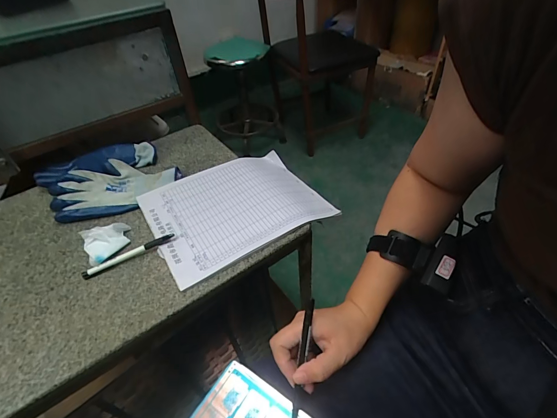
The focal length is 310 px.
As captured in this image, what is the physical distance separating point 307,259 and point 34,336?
39.4 cm

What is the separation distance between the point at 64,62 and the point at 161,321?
472 millimetres

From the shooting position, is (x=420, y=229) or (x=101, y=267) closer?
(x=420, y=229)

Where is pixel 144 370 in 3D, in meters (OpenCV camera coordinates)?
(-0.175, 0.210, 0.404)

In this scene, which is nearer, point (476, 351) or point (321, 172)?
point (476, 351)

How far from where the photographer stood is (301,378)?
30.7cm

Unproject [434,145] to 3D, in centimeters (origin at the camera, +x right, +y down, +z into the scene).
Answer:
(15.5, -6.3, 30.8)

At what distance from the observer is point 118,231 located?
0.478 m

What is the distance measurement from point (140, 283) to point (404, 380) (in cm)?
35.1

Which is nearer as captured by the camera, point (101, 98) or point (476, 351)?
point (476, 351)

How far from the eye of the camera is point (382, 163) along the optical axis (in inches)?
55.16

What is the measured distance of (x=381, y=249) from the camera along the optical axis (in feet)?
1.207

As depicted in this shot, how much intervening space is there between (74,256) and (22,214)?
0.171 metres

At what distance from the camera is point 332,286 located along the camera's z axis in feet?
3.196

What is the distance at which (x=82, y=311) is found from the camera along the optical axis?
40.4 centimetres

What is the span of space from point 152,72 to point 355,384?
64.5cm

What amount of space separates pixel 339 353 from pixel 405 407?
10.5 centimetres

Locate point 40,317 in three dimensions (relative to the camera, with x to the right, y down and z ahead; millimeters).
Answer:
(-308, 141, 402)

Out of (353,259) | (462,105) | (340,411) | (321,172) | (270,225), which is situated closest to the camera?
(462,105)

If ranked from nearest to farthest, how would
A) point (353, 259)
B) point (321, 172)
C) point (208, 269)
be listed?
point (208, 269)
point (353, 259)
point (321, 172)

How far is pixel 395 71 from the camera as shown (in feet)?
5.731

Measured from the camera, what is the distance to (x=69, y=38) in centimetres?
51.0

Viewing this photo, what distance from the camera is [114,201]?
0.524 meters
